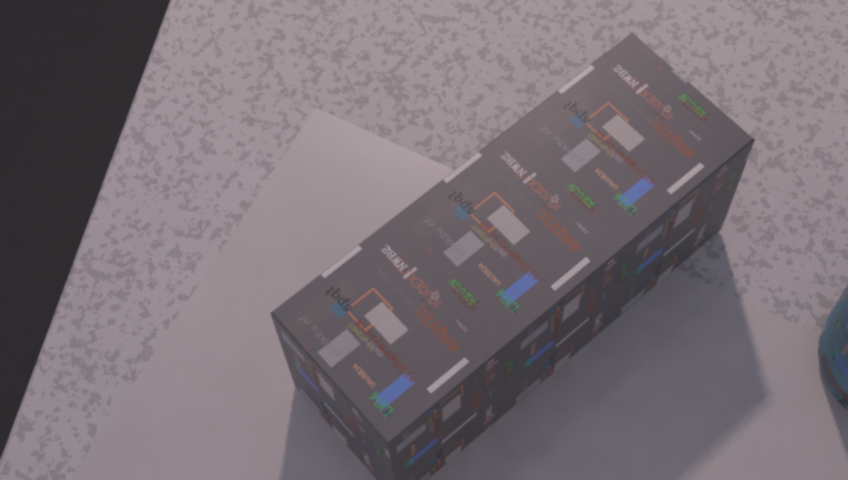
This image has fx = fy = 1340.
<question>Compare the depth of the spot at pixel 583,136 and the spot at pixel 431,47; which is closer to the camera? Reply in plain English.</question>
<answer>The spot at pixel 583,136 sits closer.</answer>
<question>How far from the camera would you say the box at pixel 512,262 is? A rough figure will do. Reply in plain English.</question>
<answer>0.51 m from the camera.</answer>
<question>how far away is the spot at pixel 66,208 from the camera in this shot
A rough figure will do. Reply in plain English.</question>
<answer>Maybe 1.37 m.</answer>
<question>Which is at less depth: the spot at pixel 332,261 or the spot at pixel 610,189? Reply in plain English.</question>
<answer>I'd say the spot at pixel 610,189.</answer>
<question>At what distance from the camera does the spot at pixel 670,268 appear? A rough figure will do. Reply in plain English.</question>
<answer>Somewhere near 0.59 m.</answer>
<question>Tell me how far into the scene the spot at pixel 551,361 sits, measured from the camera. A rough figure will do. Reply in plain English.</question>
<answer>Somewhere near 0.56 m.</answer>
<question>What is the true 3D distance from the spot at pixel 583,136 to the box at pixel 512,262? A rough figure will do. Reply in plain English.</question>
<answer>Roughly 0.06 m in a straight line.</answer>
